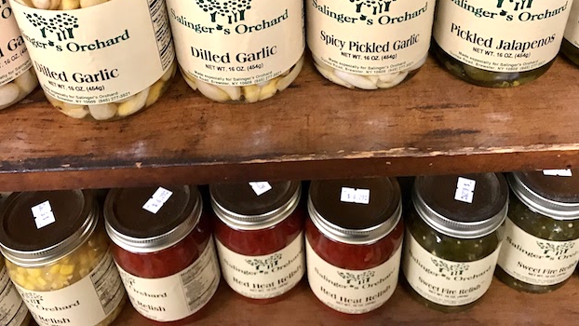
farther from viewpoint the cream colored label located at column 100, row 47 vs the jar of red relish located at column 354, row 242:
The jar of red relish.
the jar of red relish located at column 354, row 242_width:
69 millimeters.
distance from the cream colored label located at column 100, row 47 to the jar of red relish located at column 354, row 242:
257 millimeters.
